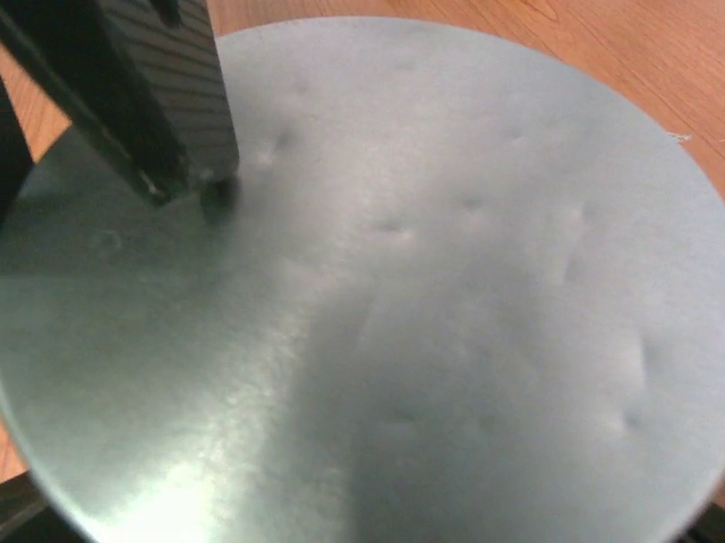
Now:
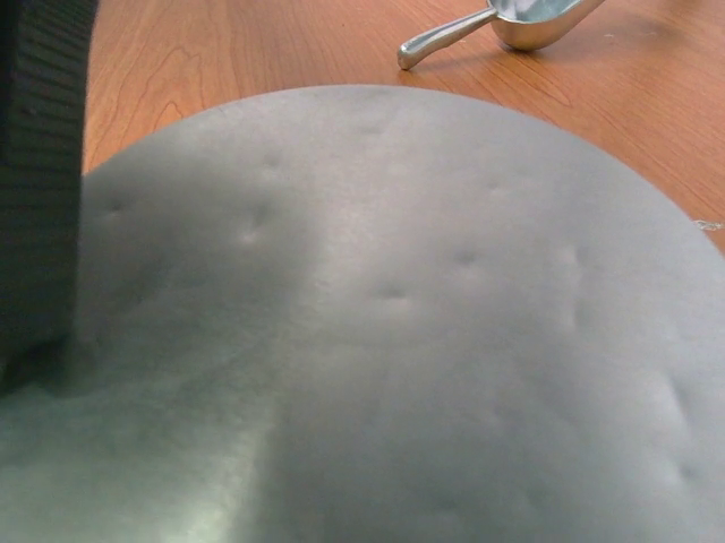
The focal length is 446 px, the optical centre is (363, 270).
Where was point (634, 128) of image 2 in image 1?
[619, 42]
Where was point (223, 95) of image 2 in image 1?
hidden
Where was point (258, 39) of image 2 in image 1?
out of view
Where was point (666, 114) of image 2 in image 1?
[654, 27]
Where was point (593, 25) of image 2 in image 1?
out of view
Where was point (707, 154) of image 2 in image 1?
[688, 67]
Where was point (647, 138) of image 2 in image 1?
[630, 52]
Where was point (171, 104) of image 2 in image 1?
hidden
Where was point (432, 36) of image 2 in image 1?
out of view
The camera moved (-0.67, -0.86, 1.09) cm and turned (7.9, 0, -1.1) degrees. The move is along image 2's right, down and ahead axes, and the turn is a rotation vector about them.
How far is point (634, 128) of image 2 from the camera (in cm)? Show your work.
Match in image 1: (619, 42)
Lens distortion: small
Corrected for the turn = (619, 42) rotated by (-7.9, 0, 1.1) degrees = (608, 119)
Disparity in x = 608 - 634 = -26 px
Pixels from centre = 608 - 363 = 245 px
Depth = (focal length · move right - pixels from centre · move ahead) / disparity = (446 · (-0.67) - 245 · 1.09) / (-26) = (-298.82 - 267.05) / (-26) = -565.87 / (-26) = 21.8 cm
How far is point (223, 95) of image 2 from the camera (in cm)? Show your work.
Match in image 1: hidden, so can't triangulate
Depth by eye ≈ 23.6 cm
